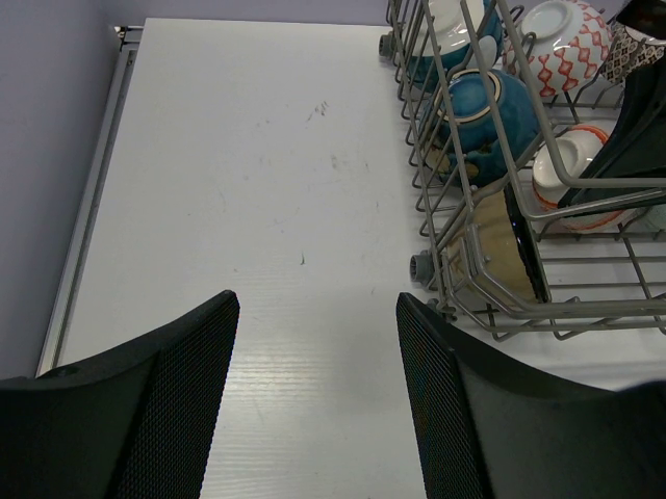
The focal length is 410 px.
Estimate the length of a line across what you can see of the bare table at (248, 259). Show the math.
Physical size ≈ 33.6 cm
Opposite edges: (88, 258), (408, 260)
Size in the image = √((408 - 88)² + (260 - 258)²) = 320 px
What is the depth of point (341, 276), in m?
0.426
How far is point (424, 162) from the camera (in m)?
0.430
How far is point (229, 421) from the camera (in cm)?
35.8
